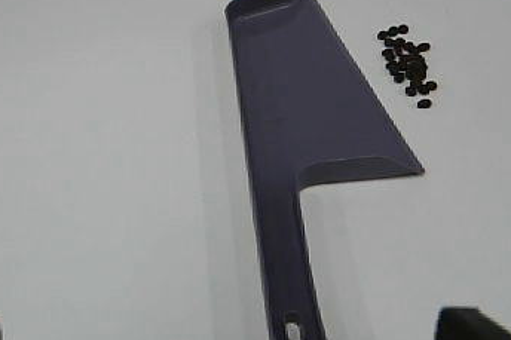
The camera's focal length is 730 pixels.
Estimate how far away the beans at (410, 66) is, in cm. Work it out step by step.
Physical size ≈ 2.9 cm
Endpoints: (388, 73), (427, 62)
Size in pixels = √((427 − 388)² + (73 − 62)²) = 41 px
Depth = focal length × physical size / size in pixels = 730 × 2.9 / 41 = 51.6 cm
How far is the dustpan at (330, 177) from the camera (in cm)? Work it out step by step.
Physical size ≈ 10.8 cm
Endpoints: (250, 188), (421, 165)
Size in pixels = √((421 − 250)² + (188 − 165)²) = 173 px
Depth = focal length × physical size / size in pixels = 730 × 10.8 / 173 = 45.6 cm
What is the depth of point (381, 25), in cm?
55.2
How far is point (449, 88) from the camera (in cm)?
50.5
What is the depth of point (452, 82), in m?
0.509
